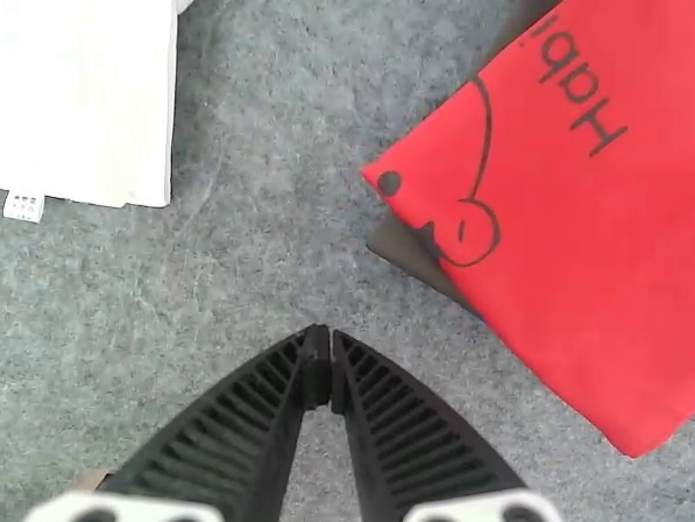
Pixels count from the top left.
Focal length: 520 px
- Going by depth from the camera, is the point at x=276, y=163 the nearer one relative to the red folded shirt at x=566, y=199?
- No.
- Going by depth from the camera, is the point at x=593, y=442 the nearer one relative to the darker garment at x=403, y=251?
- No.
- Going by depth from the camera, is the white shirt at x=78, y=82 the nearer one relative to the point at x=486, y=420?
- Yes.
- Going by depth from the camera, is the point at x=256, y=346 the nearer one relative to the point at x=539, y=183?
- No.
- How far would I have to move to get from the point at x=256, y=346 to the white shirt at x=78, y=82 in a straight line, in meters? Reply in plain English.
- A straight line from the point at x=256, y=346 to the white shirt at x=78, y=82 would be 0.14 meters long.
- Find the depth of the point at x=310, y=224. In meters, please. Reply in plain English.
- Seen from the camera, the point at x=310, y=224 lies at a depth of 0.25 meters.
